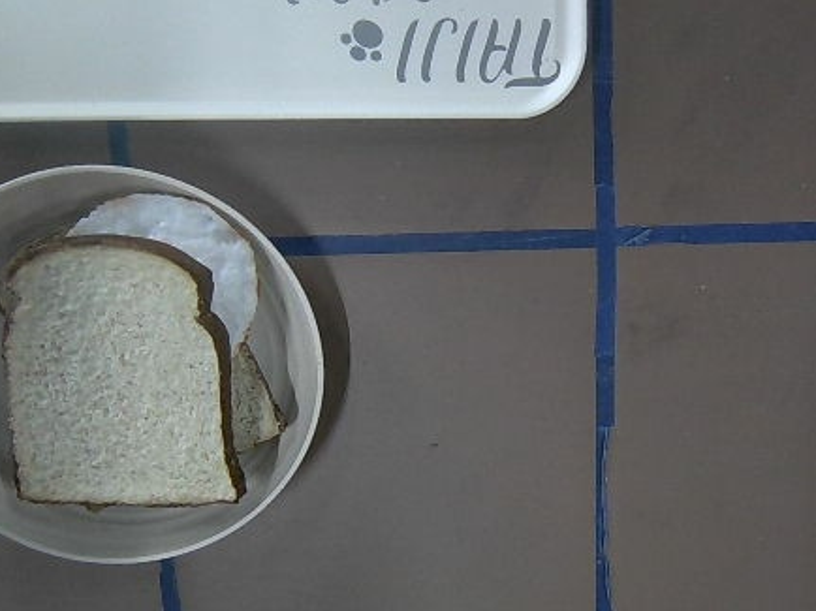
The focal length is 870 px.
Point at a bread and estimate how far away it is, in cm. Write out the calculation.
Location: (117, 354)
Edges: (106, 236), (131, 501)
Span in pixels = sqrt((131 - 106)**2 + (501 - 236)**2) = 266 px
Actual span ~ 13.2 cm
Distance = focal length * actual span / span in pixels = 870 * 13.2 / 266 = 43.2 cm
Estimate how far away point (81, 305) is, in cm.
41.5
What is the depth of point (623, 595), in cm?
49.3
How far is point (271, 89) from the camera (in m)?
0.431
